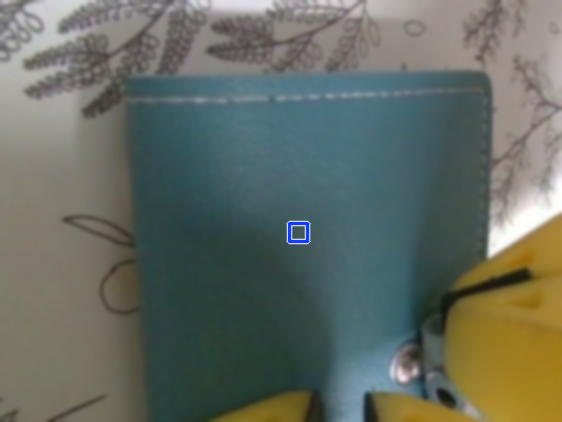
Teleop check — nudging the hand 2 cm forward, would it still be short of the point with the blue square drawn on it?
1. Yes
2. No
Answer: 2.
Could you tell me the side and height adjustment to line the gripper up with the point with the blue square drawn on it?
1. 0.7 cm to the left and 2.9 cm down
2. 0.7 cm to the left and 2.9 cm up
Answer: 2.
